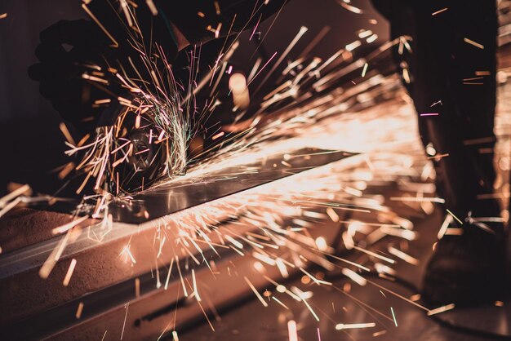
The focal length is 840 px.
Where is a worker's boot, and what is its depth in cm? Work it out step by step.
Pixel: (467, 266)
Opposite edges: (434, 303), (501, 223)
Size in pixels = sqrt((501 - 434)^2 + (303 - 223)^2) = 104 px
Actual size ≈ 22.0 cm
Distance = focal length * actual size / size in pixels = 840 * 22.0 / 104 = 177.7 cm
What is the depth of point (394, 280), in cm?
188.4
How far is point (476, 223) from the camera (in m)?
1.774
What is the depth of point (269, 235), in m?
1.863
